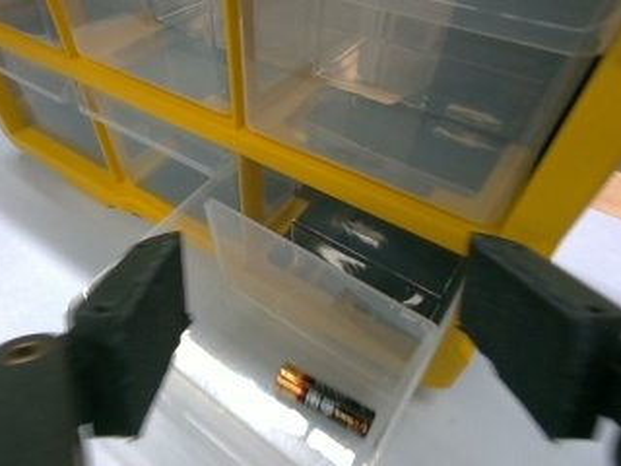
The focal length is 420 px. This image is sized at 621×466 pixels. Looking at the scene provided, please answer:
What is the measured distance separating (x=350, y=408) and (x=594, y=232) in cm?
23.8

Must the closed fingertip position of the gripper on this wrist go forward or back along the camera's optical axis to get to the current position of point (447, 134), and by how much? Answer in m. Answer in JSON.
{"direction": "forward", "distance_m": 0.029}

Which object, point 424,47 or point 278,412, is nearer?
point 424,47

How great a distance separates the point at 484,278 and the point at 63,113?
1.002 ft

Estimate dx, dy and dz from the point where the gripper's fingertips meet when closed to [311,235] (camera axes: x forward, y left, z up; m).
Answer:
(0.157, 0.002, 0.007)

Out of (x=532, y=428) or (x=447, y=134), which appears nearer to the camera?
(x=447, y=134)

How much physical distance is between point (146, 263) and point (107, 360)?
0.024 m

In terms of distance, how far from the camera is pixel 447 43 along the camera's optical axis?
0.406ft

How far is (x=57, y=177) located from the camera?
338mm

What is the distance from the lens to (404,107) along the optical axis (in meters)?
0.145

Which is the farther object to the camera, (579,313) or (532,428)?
(532,428)

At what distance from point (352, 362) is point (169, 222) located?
5.25 inches

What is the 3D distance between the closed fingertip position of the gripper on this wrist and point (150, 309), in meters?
0.048

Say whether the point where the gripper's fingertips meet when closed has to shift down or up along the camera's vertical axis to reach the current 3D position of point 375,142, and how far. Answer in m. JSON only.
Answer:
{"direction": "up", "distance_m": 0.043}

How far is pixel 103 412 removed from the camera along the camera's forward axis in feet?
0.221

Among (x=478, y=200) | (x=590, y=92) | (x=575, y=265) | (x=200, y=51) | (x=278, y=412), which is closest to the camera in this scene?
(x=590, y=92)

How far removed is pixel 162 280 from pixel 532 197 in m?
0.110

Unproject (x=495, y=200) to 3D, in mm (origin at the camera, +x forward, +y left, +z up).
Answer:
(146, -62, 11)

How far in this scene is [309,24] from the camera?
0.474ft

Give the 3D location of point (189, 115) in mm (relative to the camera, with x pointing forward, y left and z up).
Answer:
(202, 59, 57)

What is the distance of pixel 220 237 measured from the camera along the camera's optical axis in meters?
0.202

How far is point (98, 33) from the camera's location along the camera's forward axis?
20.9 centimetres

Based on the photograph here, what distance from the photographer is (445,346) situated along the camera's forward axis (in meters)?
0.198

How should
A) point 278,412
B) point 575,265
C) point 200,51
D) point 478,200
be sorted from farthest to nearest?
point 575,265 → point 278,412 → point 200,51 → point 478,200

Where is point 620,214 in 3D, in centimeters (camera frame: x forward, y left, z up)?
(36.6, -25.8, 1.5)

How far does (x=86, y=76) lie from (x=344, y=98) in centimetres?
16.0

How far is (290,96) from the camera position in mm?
168
